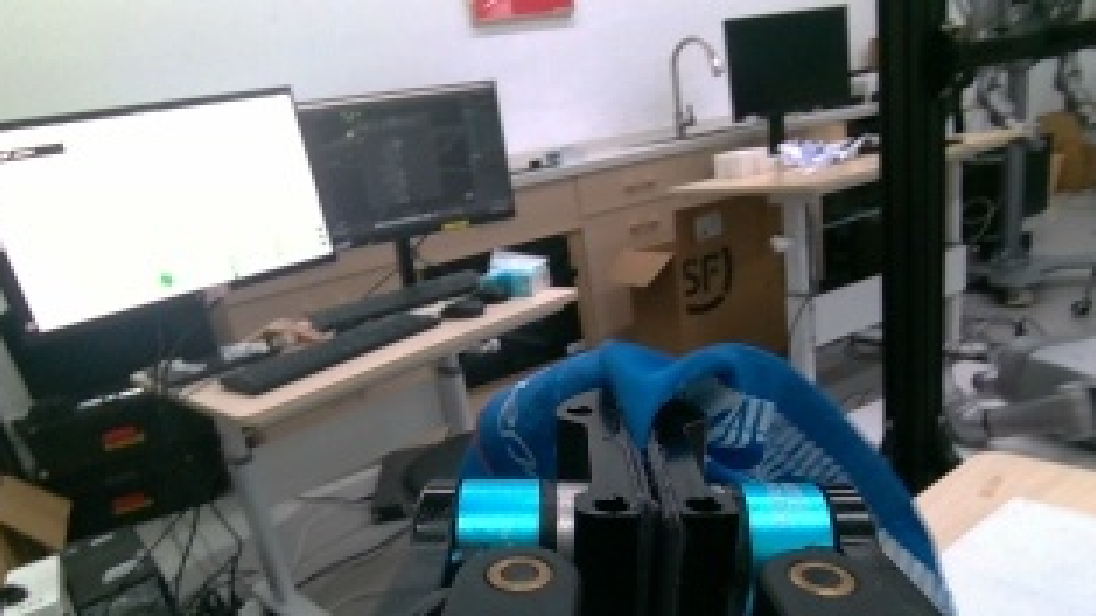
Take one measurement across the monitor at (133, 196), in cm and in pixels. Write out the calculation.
Physical size ≈ 34.0 cm
Edges: (112, 108), (159, 298)
Size in pixels = √((159 - 112)² + (298 - 108)²) = 196 px
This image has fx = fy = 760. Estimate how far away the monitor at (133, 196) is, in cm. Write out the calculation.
Distance from the camera = focal length × physical size / size in pixels = 760 × 34.0 / 196 = 131.8 cm
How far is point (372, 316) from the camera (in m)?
1.676
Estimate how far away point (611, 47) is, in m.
3.266
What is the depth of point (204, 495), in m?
2.500
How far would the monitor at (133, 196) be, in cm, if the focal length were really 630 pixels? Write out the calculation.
Distance from the camera = focal length × physical size / size in pixels = 630 × 34.0 / 196 = 109.3 cm
